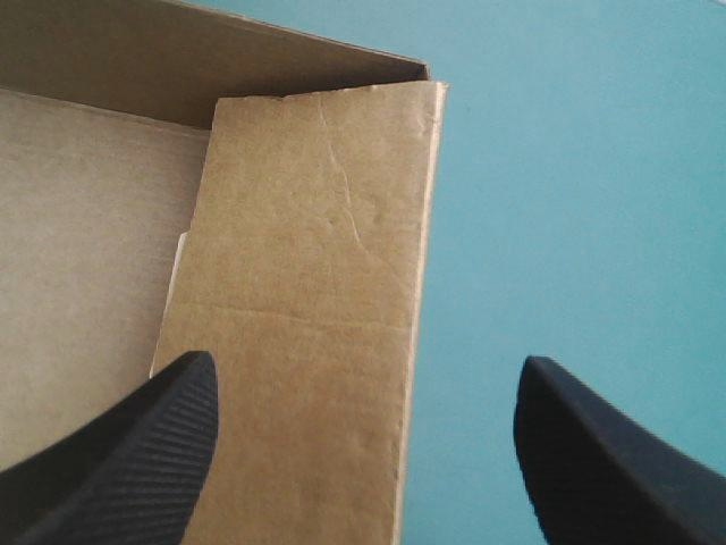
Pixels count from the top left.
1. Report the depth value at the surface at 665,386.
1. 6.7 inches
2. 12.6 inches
2
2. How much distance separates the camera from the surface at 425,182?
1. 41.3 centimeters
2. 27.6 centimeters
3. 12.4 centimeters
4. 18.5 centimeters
4
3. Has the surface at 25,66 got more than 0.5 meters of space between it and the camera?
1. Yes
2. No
2
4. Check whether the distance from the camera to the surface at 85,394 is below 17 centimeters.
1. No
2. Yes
1
